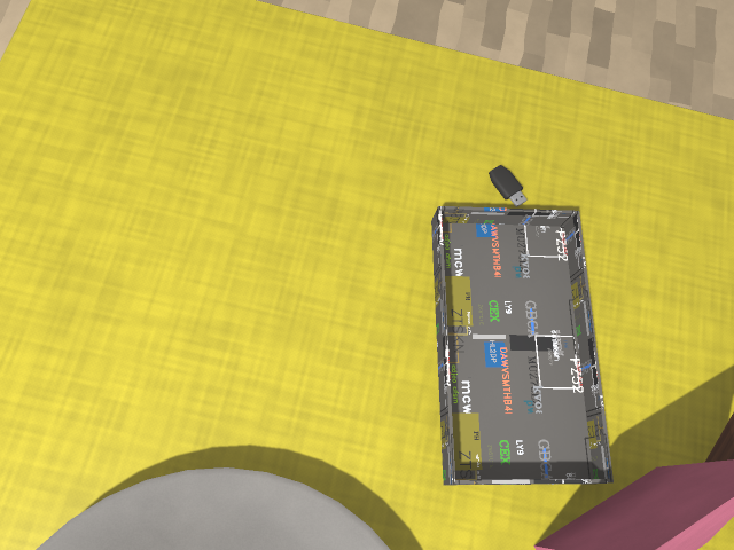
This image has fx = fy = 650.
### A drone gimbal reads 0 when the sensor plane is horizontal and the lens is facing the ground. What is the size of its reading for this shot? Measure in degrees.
Roughly 20°.

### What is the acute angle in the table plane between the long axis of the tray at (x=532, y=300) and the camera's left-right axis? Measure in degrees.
Roughly 89°.

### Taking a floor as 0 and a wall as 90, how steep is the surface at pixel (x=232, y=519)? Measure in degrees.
Roughly 27°.

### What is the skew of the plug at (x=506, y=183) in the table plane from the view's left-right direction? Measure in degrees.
Roughly 56°.

